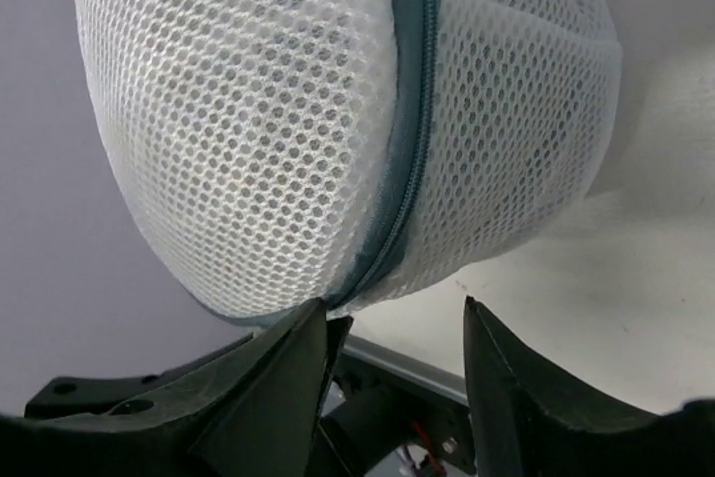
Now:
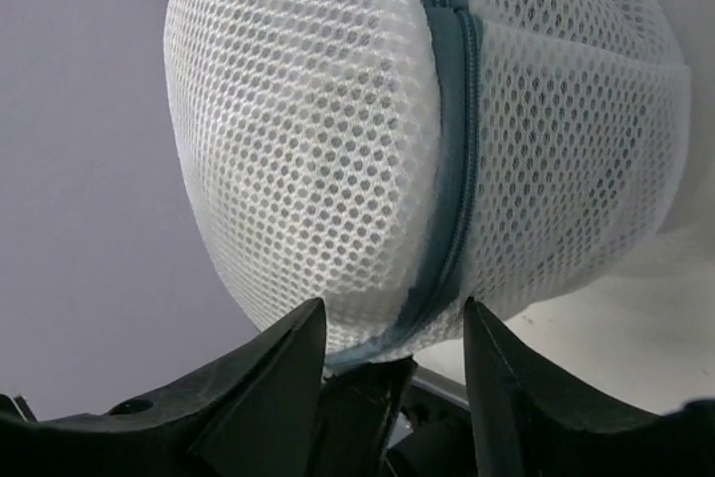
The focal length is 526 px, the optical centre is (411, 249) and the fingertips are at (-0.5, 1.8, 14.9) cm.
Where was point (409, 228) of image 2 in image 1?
[359, 191]
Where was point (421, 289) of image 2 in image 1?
[367, 254]
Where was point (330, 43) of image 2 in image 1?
out of view
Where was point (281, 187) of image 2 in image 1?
[221, 141]
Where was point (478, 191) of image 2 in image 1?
[429, 156]
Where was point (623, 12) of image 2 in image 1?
out of view
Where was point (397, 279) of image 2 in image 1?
[344, 243]
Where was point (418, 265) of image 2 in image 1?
[367, 229]
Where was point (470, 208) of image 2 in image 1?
[421, 173]
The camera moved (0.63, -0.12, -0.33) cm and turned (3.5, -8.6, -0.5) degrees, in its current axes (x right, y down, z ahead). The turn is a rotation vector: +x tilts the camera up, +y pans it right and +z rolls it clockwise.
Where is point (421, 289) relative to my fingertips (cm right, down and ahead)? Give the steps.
Match in image 1: (367, 254)
Lens distortion: small
Without the rotation = (367, 254) rotated by (-3.5, 8.6, 0.5) degrees = (446, 286)
Parallax in x = 446 - 421 = 25 px
Pixels from centre = 446 - 411 = 35 px
Depth = (focal length · move right - pixels from centre · move ahead) / parallax = (526 · 0.63 - 35 · (-0.33)) / 25 = (331.38 - (-11.55)) / 25 = 342.93 / 25 = 13.7 cm
Right of the camera = (x - centre x) · depth / focal length = (421 - 411) · 13.7 / 526 = 0.3 cm
Down from the camera = (y - centre y) · depth / focal length = (289 - 249) · 13.7 / 526 = 1.0 cm
From the fingertips = (right, down, depth) - fingertips = (0.3, 1.0, 13.7) - (-0.5, 1.8, 14.9) = (0.8, -0.8, -1.2) cm
Between the fingers? maybe
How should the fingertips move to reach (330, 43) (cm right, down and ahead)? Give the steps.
Match in image 1: out of view, so can't triangulate
Depth by eye ≈ 13.0 cm
Right of the camera = (x - centre x) · depth / focal length = (330 - 411) · 13.0 / 526 = -2.0 cm
Down from the camera = (y - centre y) · depth / focal length = (43 - 249) · 13.0 / 526 = -5.1 cm
From the fingertips = (right, down, depth) - fingertips = (-2.0, -5.1, 13.0) - (-0.5, 1.8, 14.9) = (-1.5, -6.9, -1.9) cm
Between the fingers? no
